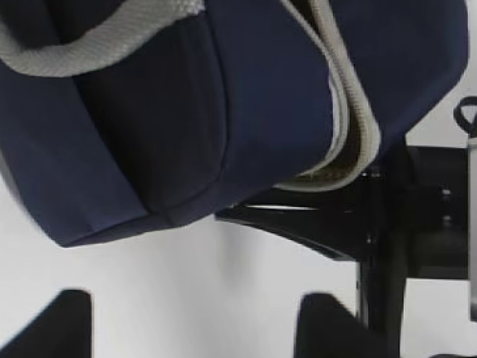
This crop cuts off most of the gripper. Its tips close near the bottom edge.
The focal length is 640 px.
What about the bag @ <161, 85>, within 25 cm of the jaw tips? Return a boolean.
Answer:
true
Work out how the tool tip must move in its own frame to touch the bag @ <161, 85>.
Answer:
left 1.2 cm / up 2.5 cm / forward 11.2 cm
